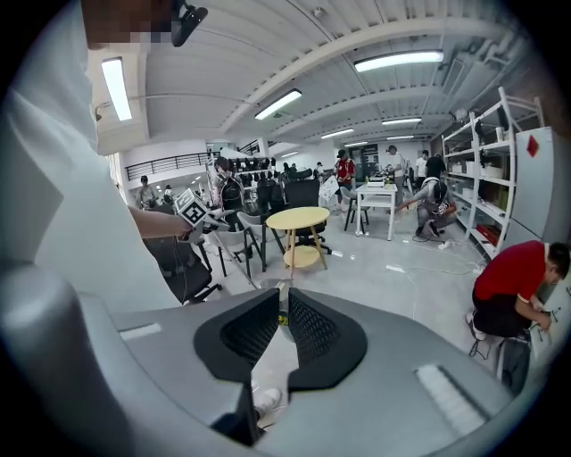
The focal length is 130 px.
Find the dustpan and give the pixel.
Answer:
[282,303]

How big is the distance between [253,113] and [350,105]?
93.73 inches

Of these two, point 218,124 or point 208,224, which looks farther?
point 218,124

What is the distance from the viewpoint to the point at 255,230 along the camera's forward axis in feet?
4.855

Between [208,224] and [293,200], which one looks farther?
[293,200]

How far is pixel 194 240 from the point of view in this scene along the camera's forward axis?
39.3 cm

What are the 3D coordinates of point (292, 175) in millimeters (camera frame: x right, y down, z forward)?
(83, -696, 1927)

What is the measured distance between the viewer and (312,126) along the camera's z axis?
4.153m

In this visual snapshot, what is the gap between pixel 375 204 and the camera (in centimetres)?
179.4

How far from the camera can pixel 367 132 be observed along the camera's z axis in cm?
458.6

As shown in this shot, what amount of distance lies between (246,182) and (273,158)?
4.077ft

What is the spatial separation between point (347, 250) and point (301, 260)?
34.24 inches

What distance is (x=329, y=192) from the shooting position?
3.007 m

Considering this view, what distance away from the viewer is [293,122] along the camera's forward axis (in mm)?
3621

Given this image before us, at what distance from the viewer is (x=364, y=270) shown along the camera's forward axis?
53.48 inches

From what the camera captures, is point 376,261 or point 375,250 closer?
point 376,261

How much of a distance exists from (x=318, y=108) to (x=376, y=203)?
3.012m

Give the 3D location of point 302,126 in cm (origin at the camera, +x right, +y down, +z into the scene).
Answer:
(53.4, -333.4, 408.4)
